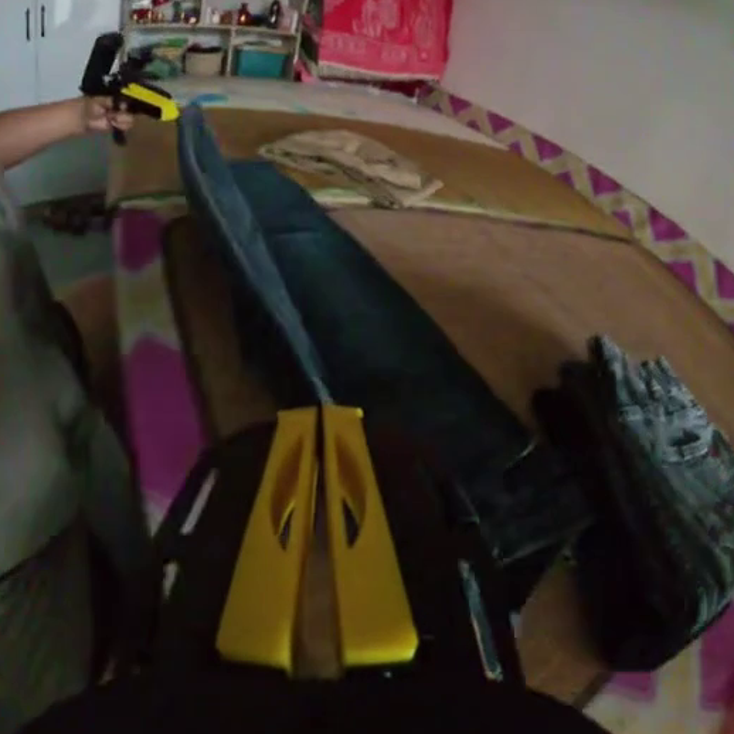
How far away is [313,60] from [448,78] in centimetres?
93.1

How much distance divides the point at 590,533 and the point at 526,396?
223 millimetres

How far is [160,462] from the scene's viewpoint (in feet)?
1.144

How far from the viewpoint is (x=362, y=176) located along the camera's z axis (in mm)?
944

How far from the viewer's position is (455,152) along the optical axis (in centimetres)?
161.1

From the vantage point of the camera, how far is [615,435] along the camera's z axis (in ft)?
1.328

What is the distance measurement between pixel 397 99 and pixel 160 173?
7.680ft

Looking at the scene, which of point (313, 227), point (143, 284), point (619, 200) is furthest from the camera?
point (619, 200)

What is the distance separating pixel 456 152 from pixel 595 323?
1157mm

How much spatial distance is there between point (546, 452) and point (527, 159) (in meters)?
2.222

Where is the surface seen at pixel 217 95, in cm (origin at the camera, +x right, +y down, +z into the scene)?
(-66.9, -130.7, 159.2)

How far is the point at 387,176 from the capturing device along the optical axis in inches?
37.38

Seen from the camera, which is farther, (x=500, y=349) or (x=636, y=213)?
(x=636, y=213)

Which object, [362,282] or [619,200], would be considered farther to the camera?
[619,200]

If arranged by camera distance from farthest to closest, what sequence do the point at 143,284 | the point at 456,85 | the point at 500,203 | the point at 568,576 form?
the point at 456,85 > the point at 500,203 > the point at 143,284 > the point at 568,576

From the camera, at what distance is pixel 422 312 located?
0.629 m

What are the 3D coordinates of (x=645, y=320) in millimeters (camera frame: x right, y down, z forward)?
(756, -139, 951)

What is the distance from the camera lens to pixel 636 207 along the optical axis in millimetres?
1629

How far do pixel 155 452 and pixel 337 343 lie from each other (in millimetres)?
265

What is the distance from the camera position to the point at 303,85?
221.9 cm

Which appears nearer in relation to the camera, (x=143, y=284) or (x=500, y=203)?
(x=143, y=284)

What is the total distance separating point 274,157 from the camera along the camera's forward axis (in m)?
0.951

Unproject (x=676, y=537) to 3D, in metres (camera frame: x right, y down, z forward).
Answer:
(0.318, 0.160, 0.315)
